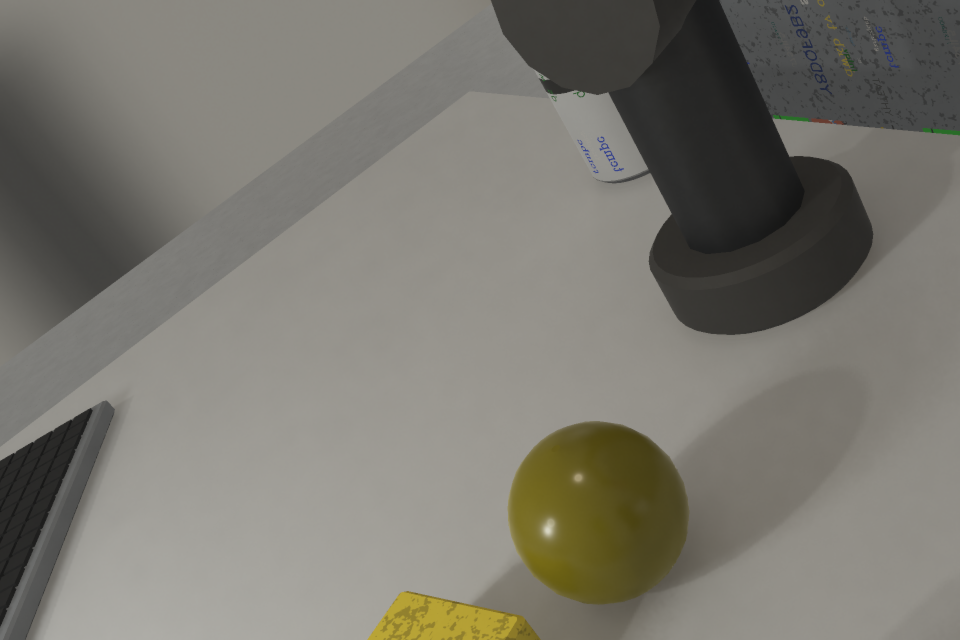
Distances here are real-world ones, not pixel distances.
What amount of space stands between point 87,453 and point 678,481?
0.538 metres

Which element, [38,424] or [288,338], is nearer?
[288,338]

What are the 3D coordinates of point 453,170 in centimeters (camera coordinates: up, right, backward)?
(12.5, -2.2, -87.9)

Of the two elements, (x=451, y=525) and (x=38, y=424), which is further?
(x=38, y=424)

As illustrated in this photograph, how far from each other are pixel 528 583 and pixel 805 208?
0.209 metres

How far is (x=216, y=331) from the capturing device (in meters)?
0.871

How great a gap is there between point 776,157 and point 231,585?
34.5 cm

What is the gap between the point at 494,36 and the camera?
4.509 meters

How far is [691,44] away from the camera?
0.434 metres

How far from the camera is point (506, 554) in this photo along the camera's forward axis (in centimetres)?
45.3

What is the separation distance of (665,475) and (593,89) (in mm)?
169

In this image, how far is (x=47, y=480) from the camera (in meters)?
0.755

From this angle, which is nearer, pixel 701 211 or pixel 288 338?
pixel 701 211

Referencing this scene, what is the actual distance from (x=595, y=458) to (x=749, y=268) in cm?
14.4

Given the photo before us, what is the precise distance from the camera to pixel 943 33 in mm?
856

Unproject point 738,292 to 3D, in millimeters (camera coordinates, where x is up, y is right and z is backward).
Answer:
(12, 115, -469)

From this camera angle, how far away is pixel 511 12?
43.9 centimetres

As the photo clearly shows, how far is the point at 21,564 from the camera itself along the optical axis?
66.5cm

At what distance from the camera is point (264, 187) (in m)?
4.522

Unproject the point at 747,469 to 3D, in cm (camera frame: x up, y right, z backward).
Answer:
(-5.9, 10.6, -41.7)

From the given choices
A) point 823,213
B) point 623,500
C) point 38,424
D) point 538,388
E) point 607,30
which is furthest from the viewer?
point 38,424

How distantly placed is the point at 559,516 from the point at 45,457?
561mm

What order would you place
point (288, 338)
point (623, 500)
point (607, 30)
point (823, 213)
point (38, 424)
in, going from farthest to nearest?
point (38, 424), point (288, 338), point (823, 213), point (607, 30), point (623, 500)
